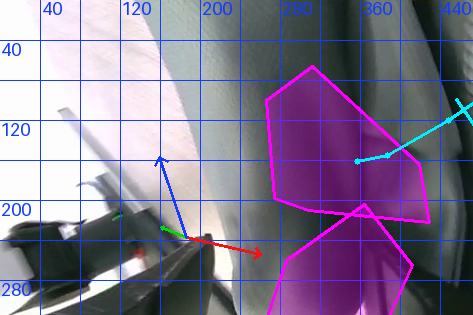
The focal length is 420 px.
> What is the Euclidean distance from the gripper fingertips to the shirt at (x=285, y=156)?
~4.5 centimeters.
